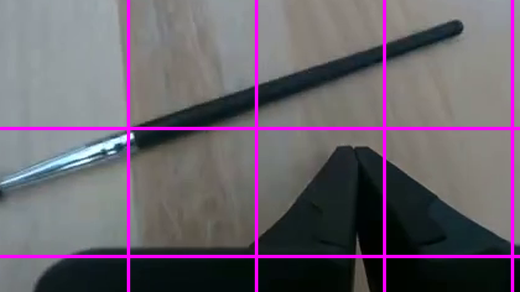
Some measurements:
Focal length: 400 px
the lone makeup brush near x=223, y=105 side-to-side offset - 1.3 in left
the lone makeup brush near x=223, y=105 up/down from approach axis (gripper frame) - 0.6 in up
